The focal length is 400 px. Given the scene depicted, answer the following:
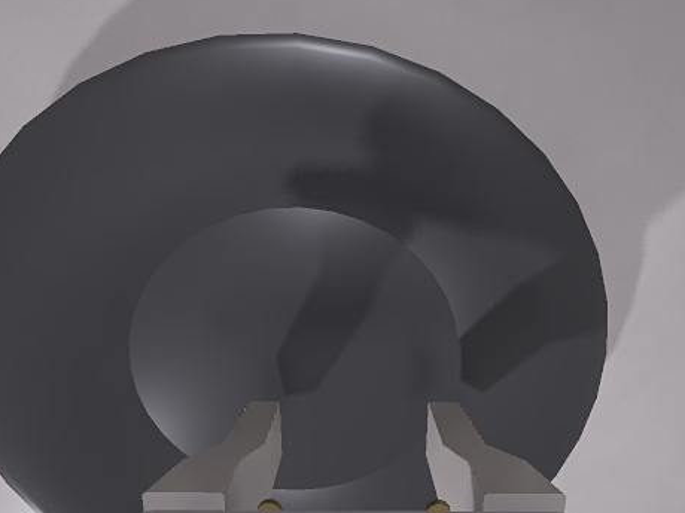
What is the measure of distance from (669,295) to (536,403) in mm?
61

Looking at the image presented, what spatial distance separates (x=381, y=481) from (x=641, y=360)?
0.352ft

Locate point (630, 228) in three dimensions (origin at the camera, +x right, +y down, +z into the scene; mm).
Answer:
(94, -9, 128)

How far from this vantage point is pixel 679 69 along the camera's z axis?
11.4 cm

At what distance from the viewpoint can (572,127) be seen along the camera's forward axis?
0.388ft

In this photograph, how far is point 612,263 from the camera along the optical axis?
0.433 feet

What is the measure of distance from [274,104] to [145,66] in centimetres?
2.9

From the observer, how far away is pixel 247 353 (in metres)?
0.132

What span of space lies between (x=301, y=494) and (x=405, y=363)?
0.069m

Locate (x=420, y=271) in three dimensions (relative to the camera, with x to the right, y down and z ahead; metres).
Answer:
(0.025, 0.005, 0.126)

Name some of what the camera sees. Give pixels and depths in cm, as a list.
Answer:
- plate (268, 280): 12.5 cm

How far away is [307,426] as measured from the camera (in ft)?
0.466

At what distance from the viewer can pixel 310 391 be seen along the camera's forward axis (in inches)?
5.42

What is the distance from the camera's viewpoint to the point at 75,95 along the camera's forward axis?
94 millimetres

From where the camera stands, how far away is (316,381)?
13.7 centimetres
